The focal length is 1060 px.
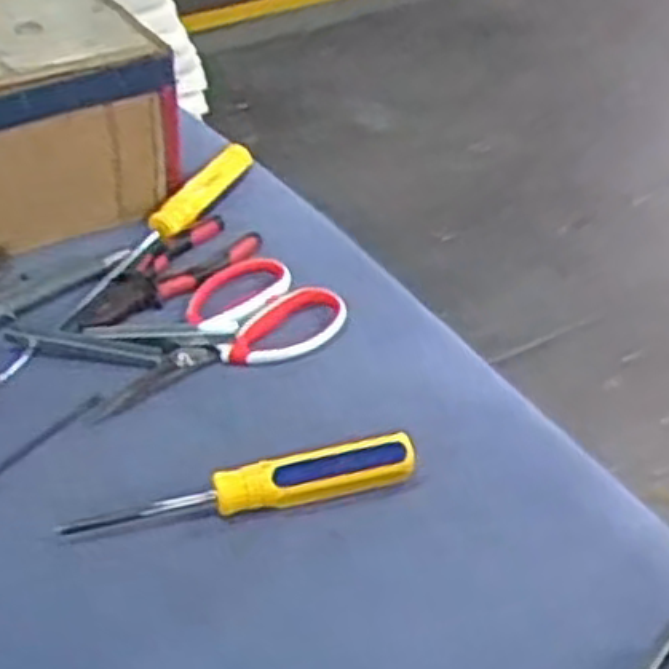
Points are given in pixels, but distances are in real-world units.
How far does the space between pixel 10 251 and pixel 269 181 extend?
0.702ft

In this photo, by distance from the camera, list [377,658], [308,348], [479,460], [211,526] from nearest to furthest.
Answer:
[377,658], [211,526], [479,460], [308,348]

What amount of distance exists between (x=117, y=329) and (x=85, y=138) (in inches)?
6.02

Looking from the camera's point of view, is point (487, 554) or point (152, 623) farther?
point (487, 554)

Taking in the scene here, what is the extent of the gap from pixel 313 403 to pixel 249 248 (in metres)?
0.168

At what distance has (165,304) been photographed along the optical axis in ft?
2.390

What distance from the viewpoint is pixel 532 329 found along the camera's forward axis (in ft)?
6.285

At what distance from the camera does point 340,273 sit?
2.525 feet

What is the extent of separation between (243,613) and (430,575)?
0.102 meters

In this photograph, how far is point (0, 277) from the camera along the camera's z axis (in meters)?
0.743

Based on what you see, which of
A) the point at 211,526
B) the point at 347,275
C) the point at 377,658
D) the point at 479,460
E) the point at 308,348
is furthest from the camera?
the point at 347,275

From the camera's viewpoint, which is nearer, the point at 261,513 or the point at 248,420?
the point at 261,513

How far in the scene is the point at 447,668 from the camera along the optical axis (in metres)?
0.509

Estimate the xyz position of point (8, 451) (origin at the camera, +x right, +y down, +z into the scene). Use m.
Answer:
(-0.193, 0.069, 0.616)

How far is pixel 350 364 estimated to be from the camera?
2.256ft

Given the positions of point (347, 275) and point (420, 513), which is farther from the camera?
point (347, 275)

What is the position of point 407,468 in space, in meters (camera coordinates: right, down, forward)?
(0.041, 0.075, 0.590)

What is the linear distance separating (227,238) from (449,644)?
1.241 feet

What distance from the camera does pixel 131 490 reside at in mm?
578

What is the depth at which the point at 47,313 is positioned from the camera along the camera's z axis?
2.336ft

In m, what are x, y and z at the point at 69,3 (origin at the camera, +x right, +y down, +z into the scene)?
(-0.211, -0.262, 0.853)

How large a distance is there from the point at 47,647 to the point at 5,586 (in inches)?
1.90

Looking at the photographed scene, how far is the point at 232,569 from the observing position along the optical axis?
1.803 feet
